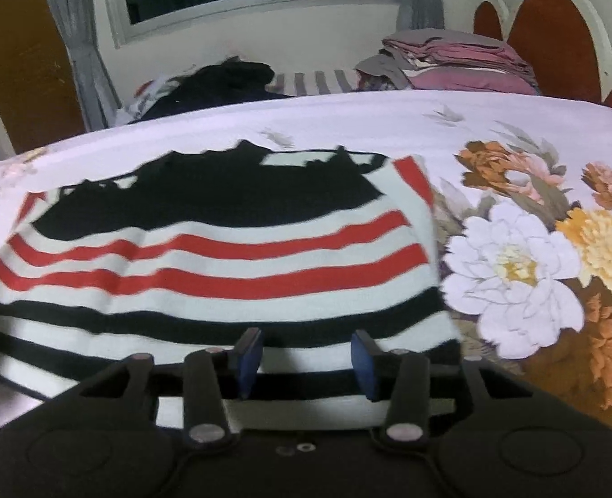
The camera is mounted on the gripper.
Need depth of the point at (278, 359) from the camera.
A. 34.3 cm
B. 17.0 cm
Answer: B
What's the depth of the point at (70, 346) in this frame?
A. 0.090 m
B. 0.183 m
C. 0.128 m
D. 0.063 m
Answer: B
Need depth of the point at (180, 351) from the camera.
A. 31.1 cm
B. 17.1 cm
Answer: B
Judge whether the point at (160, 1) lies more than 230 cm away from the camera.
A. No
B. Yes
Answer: A
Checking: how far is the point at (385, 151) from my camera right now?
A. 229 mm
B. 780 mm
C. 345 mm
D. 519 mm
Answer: C
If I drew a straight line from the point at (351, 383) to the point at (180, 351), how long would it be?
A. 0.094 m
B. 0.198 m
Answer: A
